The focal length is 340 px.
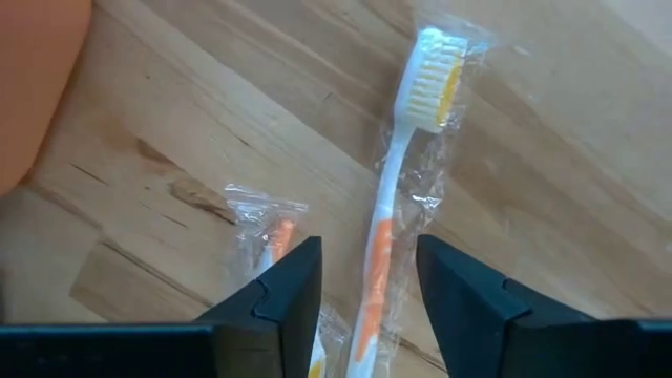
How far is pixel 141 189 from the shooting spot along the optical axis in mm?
138

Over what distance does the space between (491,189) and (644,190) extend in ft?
0.165

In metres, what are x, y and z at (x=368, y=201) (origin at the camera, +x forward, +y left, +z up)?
(0.128, -0.009, -0.005)

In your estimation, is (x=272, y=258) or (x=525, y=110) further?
(x=272, y=258)

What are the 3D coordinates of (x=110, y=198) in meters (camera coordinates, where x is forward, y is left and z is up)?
(0.141, 0.097, -0.004)

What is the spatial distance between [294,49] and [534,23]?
3.10 inches

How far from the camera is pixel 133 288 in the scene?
0.151 meters

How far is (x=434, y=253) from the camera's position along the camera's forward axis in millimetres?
89

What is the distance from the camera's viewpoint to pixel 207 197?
0.136 metres

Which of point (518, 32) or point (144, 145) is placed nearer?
point (518, 32)

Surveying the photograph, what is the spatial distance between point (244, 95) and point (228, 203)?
0.043m

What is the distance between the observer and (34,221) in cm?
14.8

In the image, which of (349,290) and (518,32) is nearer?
(518,32)

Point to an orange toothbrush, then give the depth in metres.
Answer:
[379, 252], 0.133 metres

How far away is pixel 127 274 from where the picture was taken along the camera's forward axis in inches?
5.89

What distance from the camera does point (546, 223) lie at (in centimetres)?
12.2

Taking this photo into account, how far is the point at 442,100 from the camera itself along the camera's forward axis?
0.357 feet

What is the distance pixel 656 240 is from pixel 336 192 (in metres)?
0.115
